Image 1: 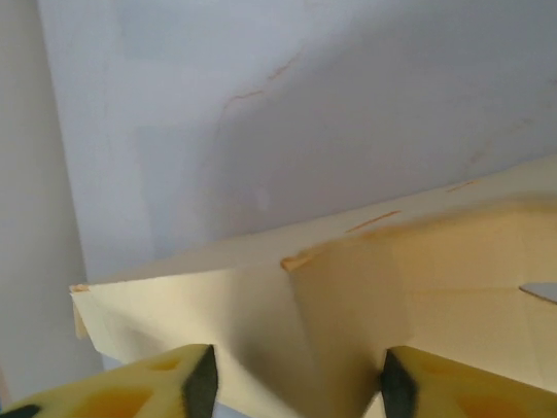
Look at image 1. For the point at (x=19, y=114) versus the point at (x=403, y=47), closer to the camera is the point at (x=403, y=47).
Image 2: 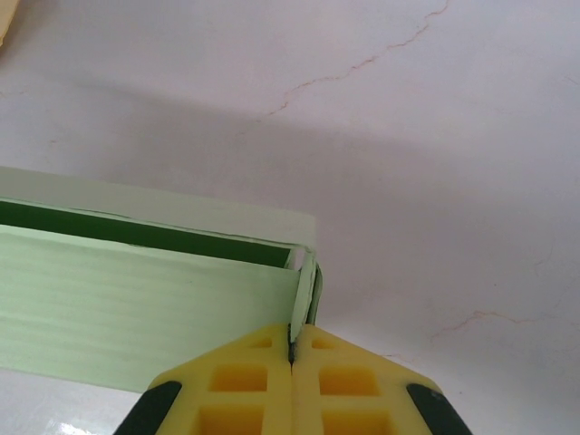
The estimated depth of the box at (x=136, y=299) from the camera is 0.11 m.
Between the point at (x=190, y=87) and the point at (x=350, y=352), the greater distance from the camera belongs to the point at (x=190, y=87).
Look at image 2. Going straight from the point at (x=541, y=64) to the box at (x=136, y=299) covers 0.27 m.
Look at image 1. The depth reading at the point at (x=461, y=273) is 0.15 m.
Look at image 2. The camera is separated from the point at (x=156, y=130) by 0.22 m.
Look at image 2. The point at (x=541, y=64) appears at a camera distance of 0.23 m.
